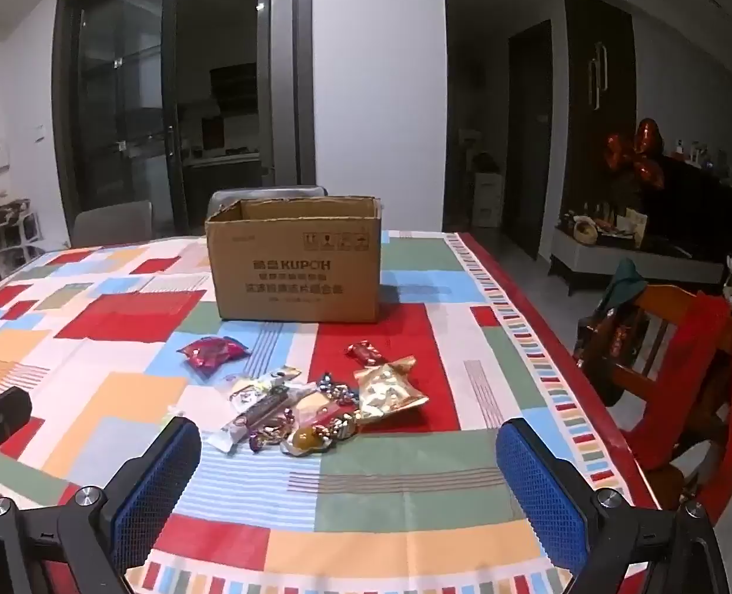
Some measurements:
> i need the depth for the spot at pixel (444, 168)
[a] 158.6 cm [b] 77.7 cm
a
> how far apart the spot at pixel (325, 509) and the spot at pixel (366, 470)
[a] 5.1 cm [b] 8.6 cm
a
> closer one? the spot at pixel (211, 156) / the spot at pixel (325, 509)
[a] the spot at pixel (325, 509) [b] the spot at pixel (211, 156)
a
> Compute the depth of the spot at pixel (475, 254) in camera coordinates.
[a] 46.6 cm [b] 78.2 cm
b
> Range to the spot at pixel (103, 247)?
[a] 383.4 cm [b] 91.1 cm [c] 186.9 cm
b
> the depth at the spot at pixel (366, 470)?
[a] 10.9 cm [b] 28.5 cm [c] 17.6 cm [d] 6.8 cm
b
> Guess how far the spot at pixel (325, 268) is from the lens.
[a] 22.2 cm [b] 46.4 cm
b
